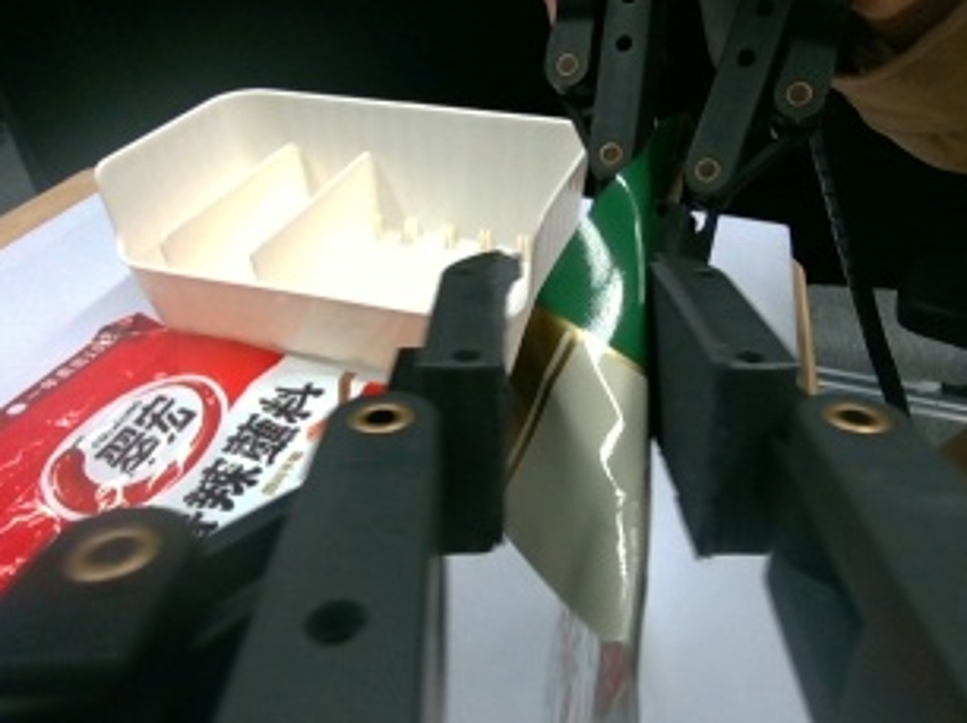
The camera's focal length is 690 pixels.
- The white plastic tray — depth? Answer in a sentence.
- Its depth is about 38.0 cm.
